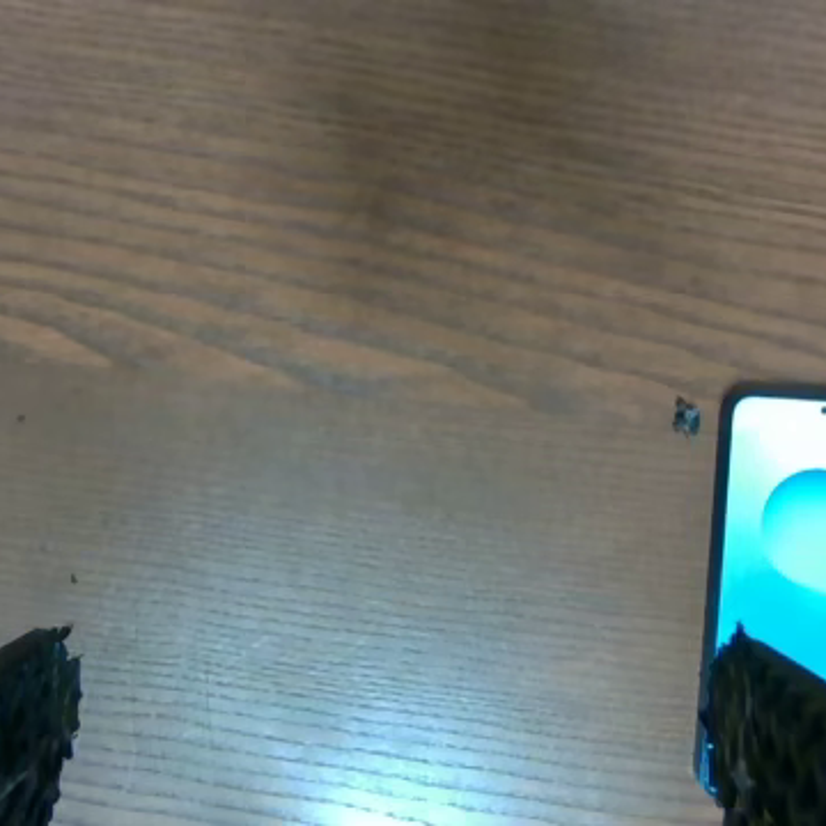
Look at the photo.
**Question:** Is the phone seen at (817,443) less than 500 mm away from the gripper tips or not? Yes or no?
**Answer:** Yes.

